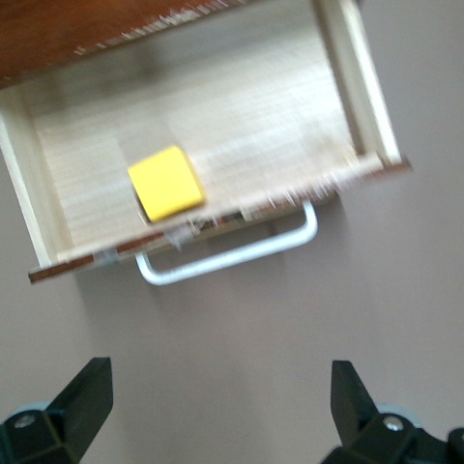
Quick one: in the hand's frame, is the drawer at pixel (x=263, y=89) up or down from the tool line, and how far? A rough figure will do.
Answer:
0.18 m up
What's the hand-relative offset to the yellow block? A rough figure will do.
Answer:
0.06 m to the left, 0.09 m up, 0.17 m forward
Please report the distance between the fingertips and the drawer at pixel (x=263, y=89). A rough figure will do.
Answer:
around 0.29 m
